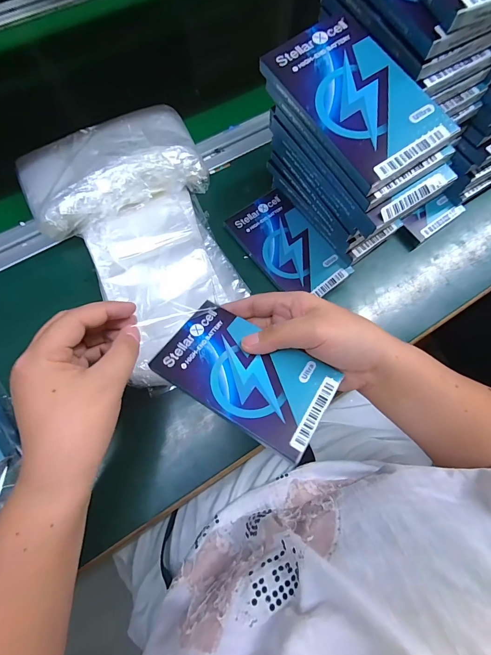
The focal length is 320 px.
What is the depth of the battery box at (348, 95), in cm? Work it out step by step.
Endpoints: (293, 38), (415, 165)
True size ≈ 12.8 cm
Size in pixels = √((415 − 293)² + (165 − 38)²) = 176 px
Distance = focal length × true size ÷ size in pixels = 320 × 12.8 ÷ 176 = 23.3 cm
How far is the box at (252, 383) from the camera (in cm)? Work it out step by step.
Endpoints: (175, 333), (320, 420)
True size ≈ 13.2 cm
Size in pixels = √((320 − 175)² + (420 − 333)²) = 169 px
Distance = focal length × true size ÷ size in pixels = 320 × 13.2 ÷ 169 = 25.0 cm
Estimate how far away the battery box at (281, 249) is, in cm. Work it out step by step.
Endpoints: (248, 206), (328, 292)
True size ≈ 13.2 cm
Size in pixels = √((328 − 248)² + (292 − 206)²) = 117 px
Distance = focal length × true size ÷ size in pixels = 320 × 13.2 ÷ 117 = 36.1 cm
